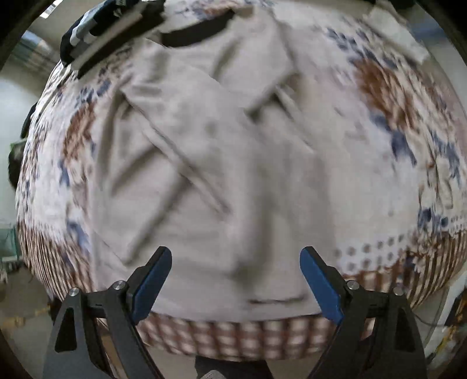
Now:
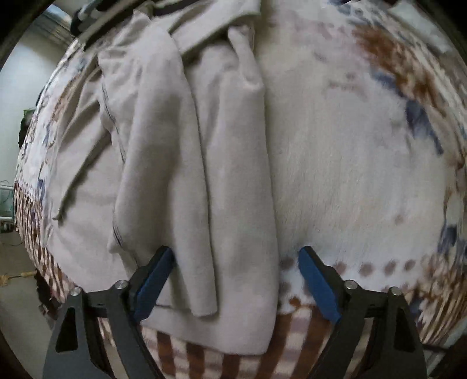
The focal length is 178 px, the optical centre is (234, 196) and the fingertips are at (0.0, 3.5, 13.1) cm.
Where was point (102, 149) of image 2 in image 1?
[179, 192]
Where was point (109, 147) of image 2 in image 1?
[189, 191]
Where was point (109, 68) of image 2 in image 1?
[151, 109]
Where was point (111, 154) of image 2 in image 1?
[193, 197]
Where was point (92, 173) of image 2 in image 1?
[173, 215]
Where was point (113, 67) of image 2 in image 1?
[155, 108]
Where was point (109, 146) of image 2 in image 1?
[188, 190]
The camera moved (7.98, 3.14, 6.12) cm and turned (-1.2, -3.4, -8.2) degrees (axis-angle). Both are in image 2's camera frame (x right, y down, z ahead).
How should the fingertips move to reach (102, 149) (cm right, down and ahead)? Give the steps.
Same point in image 1: (179, 192)
Lens distortion: too large to triangulate
Estimated depth ≈ 14.1 cm
Right of the camera ≈ -13.5 cm
Down from the camera ≈ -4.8 cm
Offset = (right, down, depth) - fingertips = (-13.5, -4.8, 14.1) - (0.0, 3.5, 13.1) = (-13.5, -8.3, 1.0) cm
Between the fingers? no
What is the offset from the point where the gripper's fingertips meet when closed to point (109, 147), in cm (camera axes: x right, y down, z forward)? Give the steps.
Same point in image 1: (189, 191)
Lens distortion: too large to triangulate
Estimated depth ≈ 13.9 cm
Right of the camera ≈ -12.3 cm
Down from the camera ≈ -4.8 cm
Offset = (right, down, depth) - fingertips = (-12.3, -4.8, 13.9) - (0.0, 3.5, 13.1) = (-12.3, -8.3, 0.8) cm
Between the fingers? no
